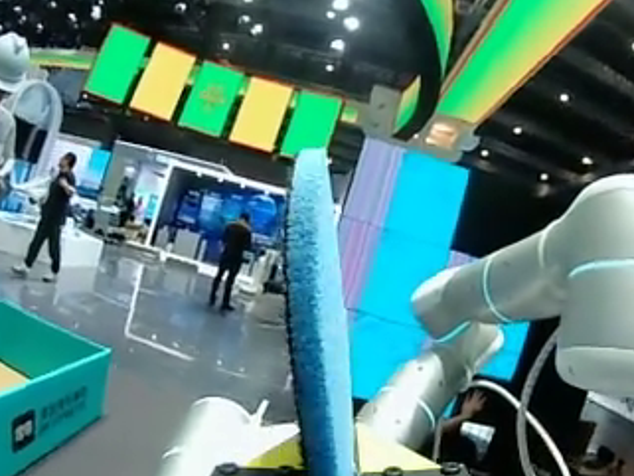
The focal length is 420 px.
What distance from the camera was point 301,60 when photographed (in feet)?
21.82

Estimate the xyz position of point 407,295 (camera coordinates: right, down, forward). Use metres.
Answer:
(0.488, 0.307, 2.205)

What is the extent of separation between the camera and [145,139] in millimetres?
6791

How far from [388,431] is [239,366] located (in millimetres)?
3367

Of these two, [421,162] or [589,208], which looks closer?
[589,208]

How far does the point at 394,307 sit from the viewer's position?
2.20m

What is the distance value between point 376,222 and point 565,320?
6.429ft

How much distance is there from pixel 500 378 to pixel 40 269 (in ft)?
16.91

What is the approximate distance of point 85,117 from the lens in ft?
22.05

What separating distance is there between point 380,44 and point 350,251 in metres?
4.53

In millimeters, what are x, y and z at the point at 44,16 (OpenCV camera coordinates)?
(-5379, -4386, 5997)

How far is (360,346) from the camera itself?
2171 mm

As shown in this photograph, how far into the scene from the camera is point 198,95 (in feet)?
21.44

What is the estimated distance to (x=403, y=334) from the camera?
7.159 ft

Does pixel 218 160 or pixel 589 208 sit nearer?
pixel 589 208

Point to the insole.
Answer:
[318, 376]

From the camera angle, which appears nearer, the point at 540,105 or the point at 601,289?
the point at 601,289

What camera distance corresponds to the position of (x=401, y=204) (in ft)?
7.40
